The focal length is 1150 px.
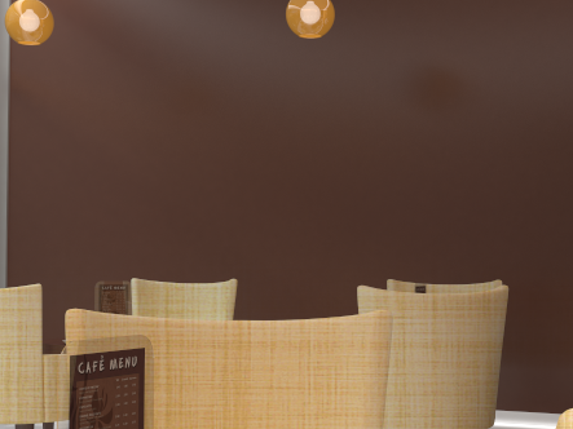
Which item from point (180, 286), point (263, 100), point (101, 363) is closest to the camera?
point (101, 363)

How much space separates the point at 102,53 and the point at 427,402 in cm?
476

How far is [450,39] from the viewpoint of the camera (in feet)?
26.6

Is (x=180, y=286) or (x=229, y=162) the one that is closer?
(x=180, y=286)

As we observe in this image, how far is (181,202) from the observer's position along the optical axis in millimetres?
8698

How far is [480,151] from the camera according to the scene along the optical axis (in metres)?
7.99

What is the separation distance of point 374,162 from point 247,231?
1090mm

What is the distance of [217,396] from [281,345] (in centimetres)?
19

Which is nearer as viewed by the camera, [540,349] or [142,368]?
[142,368]

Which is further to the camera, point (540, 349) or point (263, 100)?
point (263, 100)

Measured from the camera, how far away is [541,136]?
7.79 metres

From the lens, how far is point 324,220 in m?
8.39

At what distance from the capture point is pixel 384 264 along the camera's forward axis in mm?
8228

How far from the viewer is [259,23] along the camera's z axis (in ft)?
28.2

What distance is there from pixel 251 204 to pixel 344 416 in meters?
6.07

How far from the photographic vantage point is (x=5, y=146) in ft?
29.5

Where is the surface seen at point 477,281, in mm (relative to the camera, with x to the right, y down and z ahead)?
(1341, 467, 7960)

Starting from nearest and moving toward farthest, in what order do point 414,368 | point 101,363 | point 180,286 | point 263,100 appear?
point 101,363, point 414,368, point 180,286, point 263,100

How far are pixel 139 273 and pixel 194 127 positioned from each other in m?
1.18

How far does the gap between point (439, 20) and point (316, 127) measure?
3.89ft

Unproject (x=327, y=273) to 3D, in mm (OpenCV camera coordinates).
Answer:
(305, 430, 8374)

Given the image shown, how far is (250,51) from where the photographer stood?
8.61 meters

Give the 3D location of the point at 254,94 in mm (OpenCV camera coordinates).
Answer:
(-237, -891, 8592)
